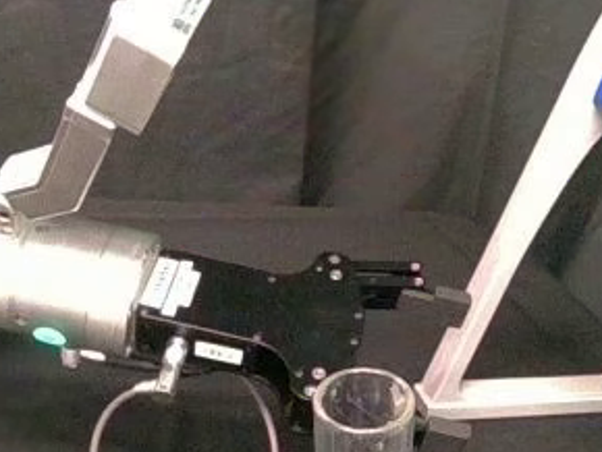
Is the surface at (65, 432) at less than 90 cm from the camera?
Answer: Yes
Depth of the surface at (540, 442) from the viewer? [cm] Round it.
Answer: 51 cm
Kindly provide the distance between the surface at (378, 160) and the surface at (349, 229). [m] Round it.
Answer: 0.09 m
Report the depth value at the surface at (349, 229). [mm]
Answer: 817 mm
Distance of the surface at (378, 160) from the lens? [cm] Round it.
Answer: 86 cm
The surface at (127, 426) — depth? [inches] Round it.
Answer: 18 in
